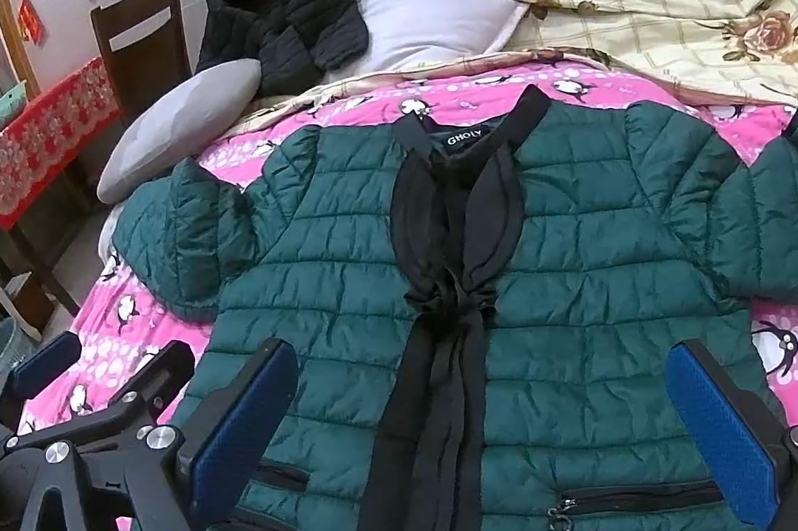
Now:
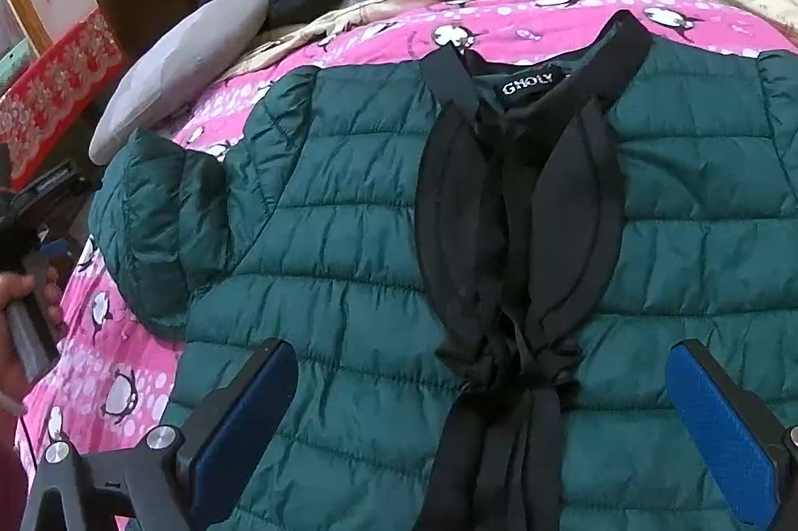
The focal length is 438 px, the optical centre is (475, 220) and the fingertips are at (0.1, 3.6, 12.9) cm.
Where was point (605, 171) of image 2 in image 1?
[510, 187]
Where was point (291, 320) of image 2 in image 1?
[305, 289]
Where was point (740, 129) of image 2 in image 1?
[605, 155]
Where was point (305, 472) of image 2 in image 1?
[315, 375]
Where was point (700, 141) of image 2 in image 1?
[575, 165]
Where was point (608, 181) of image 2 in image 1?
[513, 193]
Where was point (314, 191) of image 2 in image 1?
[321, 207]
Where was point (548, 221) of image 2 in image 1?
[475, 219]
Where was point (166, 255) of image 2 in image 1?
[206, 251]
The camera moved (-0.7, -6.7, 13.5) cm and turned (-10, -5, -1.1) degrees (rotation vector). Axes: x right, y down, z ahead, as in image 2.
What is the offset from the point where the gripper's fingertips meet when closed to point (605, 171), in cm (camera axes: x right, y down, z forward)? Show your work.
Same point in image 1: (510, 187)
Lens distortion: small
Corrected for the turn = (510, 187) rotated by (10, 5, 1.1) degrees = (552, 109)
Disparity in y = 109 - 171 = -62 px
Pixels from centre = 109 - 220 = -111 px
Depth = (focal length * move down - pixels from centre * move ahead) / disparity = (438 * (-6.7) - (-111) * 13.5) / (-62) = (-2934.6 - (-1498.5)) / (-62) = -1436.1 / (-62) = 23.2 cm
Right of the camera: about 7.1 cm
Down from the camera: about -2.7 cm
Offset = (right, down, depth) - fingertips = (7.1, -2.7, 23.2) - (0.1, 3.6, 12.9) = (7.0, -6.3, 10.3) cm
If I closed now, would that point be between the fingertips? no
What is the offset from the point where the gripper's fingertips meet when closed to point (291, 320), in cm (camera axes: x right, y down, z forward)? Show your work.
Same point in image 1: (305, 289)
Lens distortion: large, but it has little effect on this depth
Corrected for the turn = (305, 289) rotated by (10, 5, 1.1) degrees = (349, 208)
Disparity in y = 208 - 320 = -112 px
Pixels from centre = 208 - 220 = -12 px
Depth = (focal length * move down - pixels from centre * move ahead) / disparity = (438 * (-6.7) - (-12) * 13.5) / (-112) = (-2934.6 - (-162)) / (-112) = -2772.6 / (-112) = 24.8 cm
Right of the camera: about -11.3 cm
Down from the camera: about 6.2 cm
Offset = (right, down, depth) - fingertips = (-11.3, 6.2, 24.8) - (0.1, 3.6, 12.9) = (-11.4, 2.6, 11.9) cm
If I closed now, would that point be between the fingertips? no
